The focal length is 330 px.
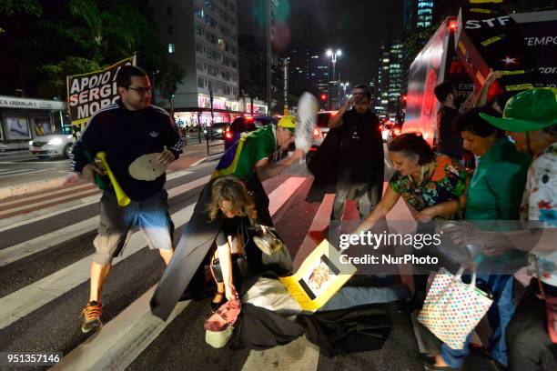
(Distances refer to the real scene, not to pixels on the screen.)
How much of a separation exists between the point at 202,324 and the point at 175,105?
201 feet

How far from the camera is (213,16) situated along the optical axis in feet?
211

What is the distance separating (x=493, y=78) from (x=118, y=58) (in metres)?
31.5

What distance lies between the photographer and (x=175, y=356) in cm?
238

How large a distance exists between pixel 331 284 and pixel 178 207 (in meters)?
4.88

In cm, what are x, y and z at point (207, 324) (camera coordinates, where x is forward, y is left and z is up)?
(251, 55, -107)

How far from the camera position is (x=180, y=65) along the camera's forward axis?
195ft

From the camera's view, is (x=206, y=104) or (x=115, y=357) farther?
(x=206, y=104)

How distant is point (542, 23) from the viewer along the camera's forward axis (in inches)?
207

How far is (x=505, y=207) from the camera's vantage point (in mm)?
1862

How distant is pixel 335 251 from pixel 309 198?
2172 millimetres

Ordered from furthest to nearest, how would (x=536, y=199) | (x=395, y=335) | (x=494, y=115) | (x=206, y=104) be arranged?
(x=206, y=104), (x=395, y=335), (x=494, y=115), (x=536, y=199)

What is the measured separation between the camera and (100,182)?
8.77ft

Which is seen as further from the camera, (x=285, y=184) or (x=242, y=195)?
(x=285, y=184)

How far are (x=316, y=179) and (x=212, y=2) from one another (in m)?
69.7

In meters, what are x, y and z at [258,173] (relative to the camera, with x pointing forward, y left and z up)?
(2.95, 0.18, 0.11)

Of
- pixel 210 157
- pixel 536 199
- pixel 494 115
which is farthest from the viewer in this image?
pixel 210 157

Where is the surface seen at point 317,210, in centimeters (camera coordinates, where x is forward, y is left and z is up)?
(631, -75, -48)

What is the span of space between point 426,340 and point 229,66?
76.6m

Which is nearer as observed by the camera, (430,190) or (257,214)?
(430,190)

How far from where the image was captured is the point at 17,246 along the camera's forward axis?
462 centimetres

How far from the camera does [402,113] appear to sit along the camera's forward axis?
84.3ft

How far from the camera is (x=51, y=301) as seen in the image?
319cm
